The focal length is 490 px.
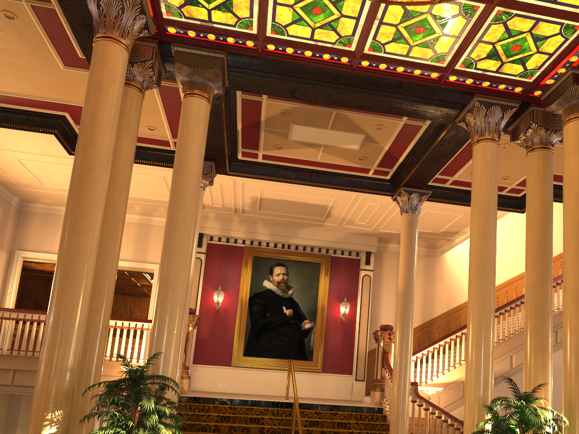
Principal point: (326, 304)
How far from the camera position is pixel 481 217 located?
258 inches

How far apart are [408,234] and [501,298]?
7076 mm

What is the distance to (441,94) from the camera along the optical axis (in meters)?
6.96

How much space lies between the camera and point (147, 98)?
7.79 m

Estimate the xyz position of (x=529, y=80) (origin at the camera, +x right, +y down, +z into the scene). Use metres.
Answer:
(2.71, -3.06, 6.71)

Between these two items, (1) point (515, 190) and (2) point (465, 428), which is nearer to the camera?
(2) point (465, 428)

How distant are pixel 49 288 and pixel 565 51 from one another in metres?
15.2

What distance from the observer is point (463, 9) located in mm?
5549

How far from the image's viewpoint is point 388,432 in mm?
9456

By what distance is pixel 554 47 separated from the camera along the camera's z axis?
6048 millimetres

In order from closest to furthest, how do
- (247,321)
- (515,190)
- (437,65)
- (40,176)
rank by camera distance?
(437,65) → (515,190) → (40,176) → (247,321)

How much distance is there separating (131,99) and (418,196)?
18.7ft

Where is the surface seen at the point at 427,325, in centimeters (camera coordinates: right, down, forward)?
(304, 65, 1499)

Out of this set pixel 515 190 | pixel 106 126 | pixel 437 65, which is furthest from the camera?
pixel 515 190

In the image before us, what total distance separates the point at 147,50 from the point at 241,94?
5.84 ft

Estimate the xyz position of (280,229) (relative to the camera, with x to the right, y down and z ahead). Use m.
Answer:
(-1.40, -2.15, 14.01)

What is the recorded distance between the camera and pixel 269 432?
8973 mm

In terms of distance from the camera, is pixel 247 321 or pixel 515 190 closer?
pixel 515 190

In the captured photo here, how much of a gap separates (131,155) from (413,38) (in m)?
3.72

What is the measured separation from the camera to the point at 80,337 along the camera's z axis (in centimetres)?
480

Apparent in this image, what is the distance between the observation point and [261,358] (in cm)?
1375

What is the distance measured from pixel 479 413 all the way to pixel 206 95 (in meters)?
5.28

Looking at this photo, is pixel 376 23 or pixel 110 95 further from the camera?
pixel 376 23
